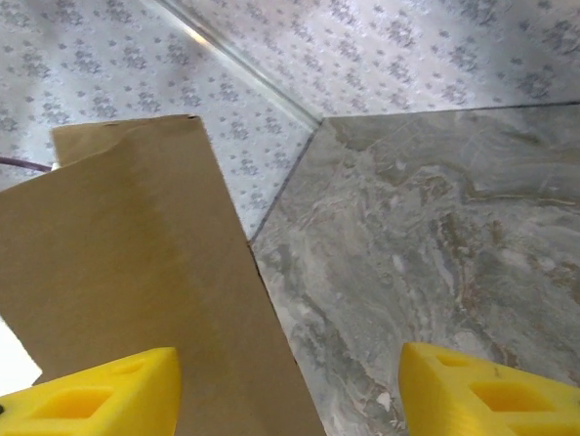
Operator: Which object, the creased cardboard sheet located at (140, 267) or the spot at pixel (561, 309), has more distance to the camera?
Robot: the spot at pixel (561, 309)
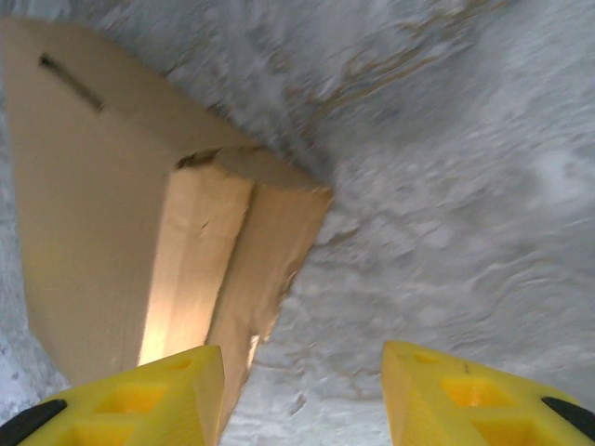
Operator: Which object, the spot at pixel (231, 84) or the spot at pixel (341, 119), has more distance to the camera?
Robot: the spot at pixel (231, 84)
